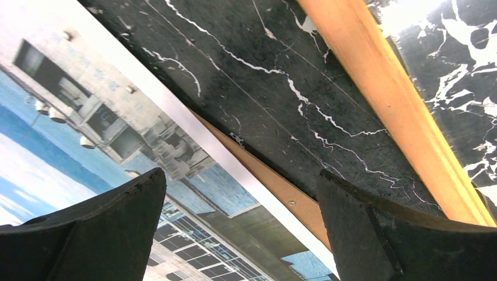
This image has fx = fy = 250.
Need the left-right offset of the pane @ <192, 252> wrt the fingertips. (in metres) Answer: 0.048 to the left
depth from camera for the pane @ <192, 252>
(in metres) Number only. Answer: 0.247
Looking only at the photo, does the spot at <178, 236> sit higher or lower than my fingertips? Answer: lower
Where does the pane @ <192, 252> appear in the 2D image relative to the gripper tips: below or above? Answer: below
